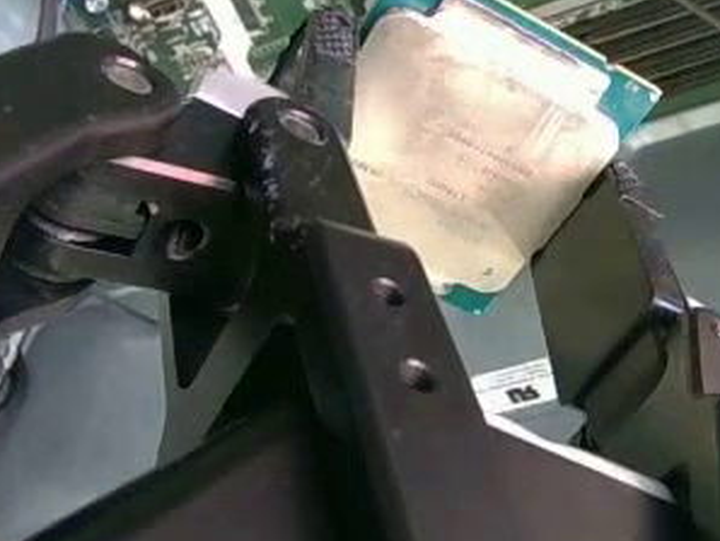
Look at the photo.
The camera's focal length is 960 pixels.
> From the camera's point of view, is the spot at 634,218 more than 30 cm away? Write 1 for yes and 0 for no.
0
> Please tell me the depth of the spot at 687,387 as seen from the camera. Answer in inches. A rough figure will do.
4 in
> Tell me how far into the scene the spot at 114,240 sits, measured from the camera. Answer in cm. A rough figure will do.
11 cm
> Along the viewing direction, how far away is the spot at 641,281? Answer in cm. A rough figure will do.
13 cm
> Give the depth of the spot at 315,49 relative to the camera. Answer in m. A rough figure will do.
0.13 m
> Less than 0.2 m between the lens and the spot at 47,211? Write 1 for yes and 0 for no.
1
